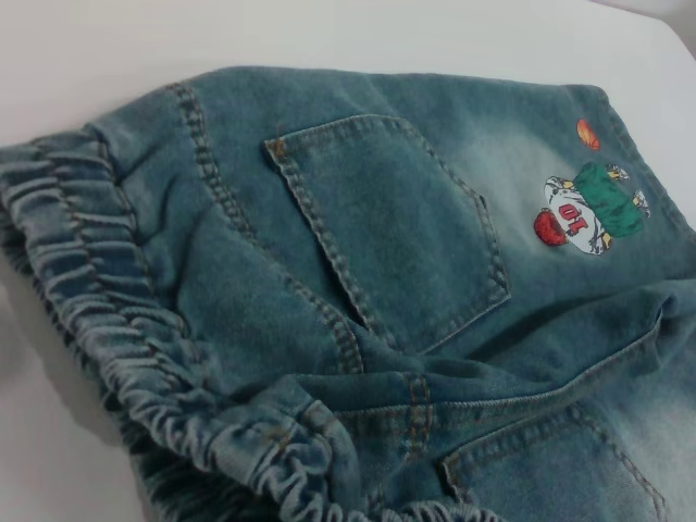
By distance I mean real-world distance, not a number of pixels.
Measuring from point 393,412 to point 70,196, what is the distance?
0.437 feet

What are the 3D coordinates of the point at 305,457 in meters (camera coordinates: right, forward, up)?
(-0.011, 0.206, -0.060)

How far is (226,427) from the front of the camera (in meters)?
0.204

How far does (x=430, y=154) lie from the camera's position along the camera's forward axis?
36.5 cm

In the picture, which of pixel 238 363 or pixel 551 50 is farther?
pixel 551 50

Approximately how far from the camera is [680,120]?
2.132ft

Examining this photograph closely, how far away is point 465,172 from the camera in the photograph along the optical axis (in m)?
0.379

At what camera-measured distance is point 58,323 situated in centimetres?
21.7

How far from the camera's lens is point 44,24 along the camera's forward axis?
0.277m

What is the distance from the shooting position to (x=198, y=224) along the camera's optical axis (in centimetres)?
25.1

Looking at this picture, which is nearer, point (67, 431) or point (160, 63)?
point (67, 431)

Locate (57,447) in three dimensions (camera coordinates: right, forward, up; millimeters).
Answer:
(-87, 204, -56)

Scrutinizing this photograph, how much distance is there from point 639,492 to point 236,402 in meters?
0.219

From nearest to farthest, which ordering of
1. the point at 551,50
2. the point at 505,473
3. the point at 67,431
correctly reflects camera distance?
the point at 67,431, the point at 505,473, the point at 551,50

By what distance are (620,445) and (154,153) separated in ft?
0.861

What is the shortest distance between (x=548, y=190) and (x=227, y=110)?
0.761 feet

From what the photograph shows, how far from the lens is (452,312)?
0.318m

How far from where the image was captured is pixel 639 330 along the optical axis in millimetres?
325

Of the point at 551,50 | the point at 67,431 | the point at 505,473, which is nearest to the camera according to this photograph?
the point at 67,431

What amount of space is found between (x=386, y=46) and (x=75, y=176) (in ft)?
0.804

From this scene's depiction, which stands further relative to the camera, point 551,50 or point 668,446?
point 551,50

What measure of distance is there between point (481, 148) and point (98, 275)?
256 mm

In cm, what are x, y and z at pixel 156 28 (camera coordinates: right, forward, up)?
(-8.6, 31.0, 10.9)
